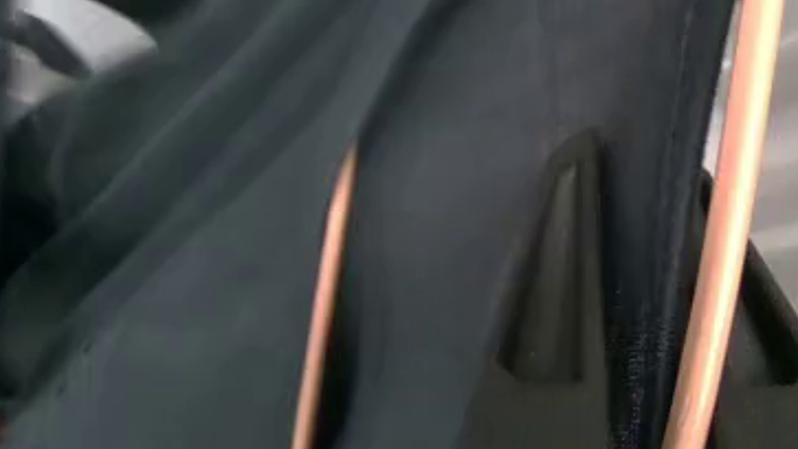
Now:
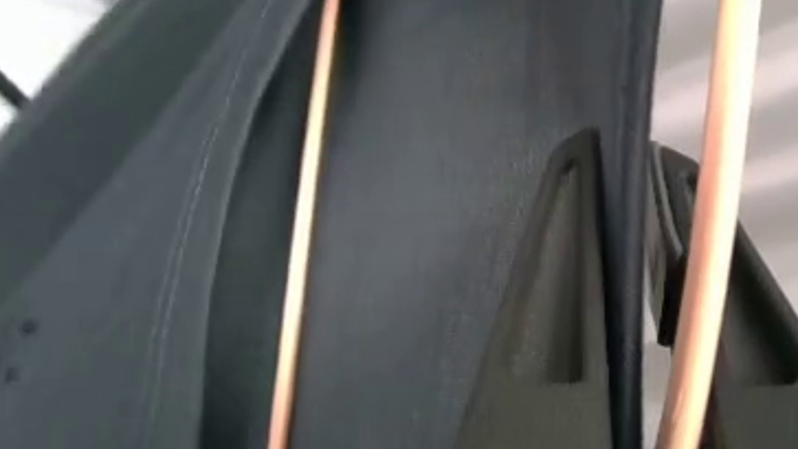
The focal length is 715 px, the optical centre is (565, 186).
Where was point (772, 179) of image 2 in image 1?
out of view
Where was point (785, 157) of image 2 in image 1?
out of view
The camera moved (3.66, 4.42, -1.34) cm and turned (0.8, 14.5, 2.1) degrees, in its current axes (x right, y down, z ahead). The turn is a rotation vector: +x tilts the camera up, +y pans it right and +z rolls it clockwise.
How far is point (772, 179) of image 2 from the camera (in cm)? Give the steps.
Same point in image 1: out of view, so can't triangulate
Estimated depth: about 128.0 cm
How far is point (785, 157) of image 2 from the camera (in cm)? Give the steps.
Same point in image 1: out of view, so can't triangulate
Estimated depth: about 127.0 cm
